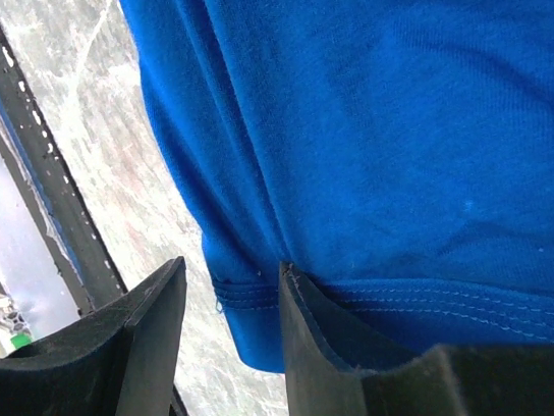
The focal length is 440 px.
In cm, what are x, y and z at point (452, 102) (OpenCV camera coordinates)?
(3.4, -2.1, 8.9)

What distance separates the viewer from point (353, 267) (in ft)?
0.392

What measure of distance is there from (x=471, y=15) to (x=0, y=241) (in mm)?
601

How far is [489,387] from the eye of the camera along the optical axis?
3.2 cm

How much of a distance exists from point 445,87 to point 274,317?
0.292 feet

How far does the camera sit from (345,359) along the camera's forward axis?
0.070m

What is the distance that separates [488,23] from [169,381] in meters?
0.110

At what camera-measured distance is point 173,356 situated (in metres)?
0.124

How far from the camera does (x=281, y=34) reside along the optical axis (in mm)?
106

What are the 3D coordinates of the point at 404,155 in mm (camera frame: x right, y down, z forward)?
(28, -12, 100)

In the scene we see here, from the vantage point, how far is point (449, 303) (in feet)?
0.337

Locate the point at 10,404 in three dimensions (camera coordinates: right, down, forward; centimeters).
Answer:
(-2.9, 2.1, 4.5)

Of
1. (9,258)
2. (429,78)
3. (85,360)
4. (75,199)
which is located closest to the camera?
(85,360)

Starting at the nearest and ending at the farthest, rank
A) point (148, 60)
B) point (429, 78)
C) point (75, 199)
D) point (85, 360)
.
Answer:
point (85, 360) < point (429, 78) < point (148, 60) < point (75, 199)

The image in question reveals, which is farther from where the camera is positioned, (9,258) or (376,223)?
(9,258)

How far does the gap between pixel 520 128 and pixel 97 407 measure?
0.086 metres

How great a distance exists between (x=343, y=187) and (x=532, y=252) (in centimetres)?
4.3

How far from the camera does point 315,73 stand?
10.6 cm

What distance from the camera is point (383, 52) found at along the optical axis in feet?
0.308

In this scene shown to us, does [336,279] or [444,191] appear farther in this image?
[336,279]

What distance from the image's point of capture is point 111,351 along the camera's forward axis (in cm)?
7.4

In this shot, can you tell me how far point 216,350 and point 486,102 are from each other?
18.0 centimetres

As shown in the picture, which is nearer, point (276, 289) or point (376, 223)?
point (376, 223)
